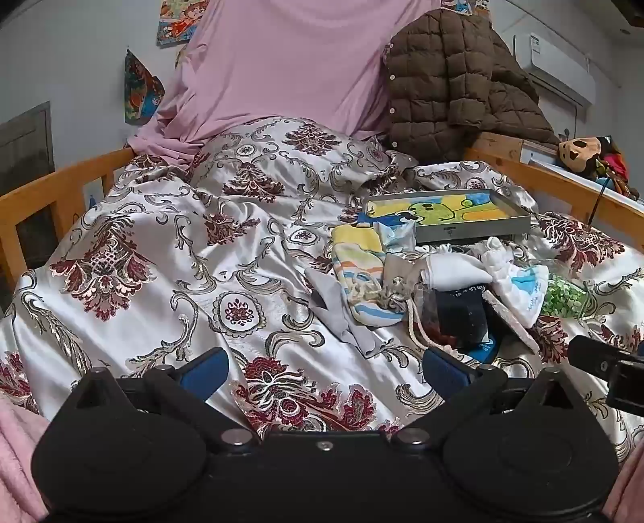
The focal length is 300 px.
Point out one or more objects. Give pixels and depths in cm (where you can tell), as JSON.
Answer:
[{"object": "pink sheet", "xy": [278, 64], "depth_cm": 103.8}, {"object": "air conditioner", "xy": [560, 68]}, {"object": "grey tray", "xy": [451, 215]}, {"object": "satin bedspread", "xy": [173, 258], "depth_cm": 39.5}, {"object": "brown quilted jacket", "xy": [455, 77], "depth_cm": 78.4}, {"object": "striped pouch", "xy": [358, 274], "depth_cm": 41.0}]

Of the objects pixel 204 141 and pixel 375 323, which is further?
pixel 204 141

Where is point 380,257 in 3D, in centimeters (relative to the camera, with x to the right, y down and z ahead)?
(9.0, -3.2, 48.3)

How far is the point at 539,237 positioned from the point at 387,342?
16.72 inches

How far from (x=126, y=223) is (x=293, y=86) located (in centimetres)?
105.7

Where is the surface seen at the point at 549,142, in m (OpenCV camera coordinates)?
(0.813, -0.491, 0.789)

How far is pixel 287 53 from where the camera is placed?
102.7cm

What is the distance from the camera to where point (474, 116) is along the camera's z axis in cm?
77.1

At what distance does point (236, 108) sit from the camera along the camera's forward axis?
1.011 meters

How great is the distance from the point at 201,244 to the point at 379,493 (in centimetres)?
47.7

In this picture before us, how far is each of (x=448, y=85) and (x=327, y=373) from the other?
40.57 inches

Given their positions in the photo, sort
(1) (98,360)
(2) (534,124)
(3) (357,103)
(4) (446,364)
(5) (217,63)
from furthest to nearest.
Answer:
(3) (357,103)
(5) (217,63)
(2) (534,124)
(1) (98,360)
(4) (446,364)

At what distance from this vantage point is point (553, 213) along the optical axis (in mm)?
541

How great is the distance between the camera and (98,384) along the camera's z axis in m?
0.069

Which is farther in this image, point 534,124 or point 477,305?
point 534,124

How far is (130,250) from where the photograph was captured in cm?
29.5

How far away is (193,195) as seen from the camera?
63.3 centimetres

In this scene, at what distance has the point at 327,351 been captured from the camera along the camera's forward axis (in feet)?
1.020
